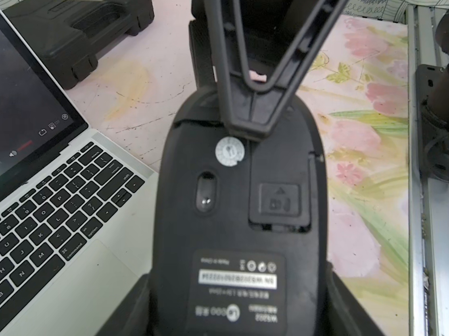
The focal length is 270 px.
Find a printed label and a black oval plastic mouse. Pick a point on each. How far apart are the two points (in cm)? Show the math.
Printed label: pixel (237, 277), depth ≈ 7.9 cm
Black oval plastic mouse: pixel (231, 192), depth ≈ 8.8 cm
Gap across the image ≈ 2.2 cm
Depth gap = 8.8 − 7.9 = 0.9 cm
Distance = √(gap across the image² + depth gap²) = √(2.2² + 0.9²) = 2.4 cm
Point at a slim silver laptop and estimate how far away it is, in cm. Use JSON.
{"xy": [29, 275], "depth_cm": 24.7}
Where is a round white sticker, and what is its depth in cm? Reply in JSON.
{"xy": [229, 150], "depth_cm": 9.3}
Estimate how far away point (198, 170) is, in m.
0.091
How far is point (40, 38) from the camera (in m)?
0.394
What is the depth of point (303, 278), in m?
0.079
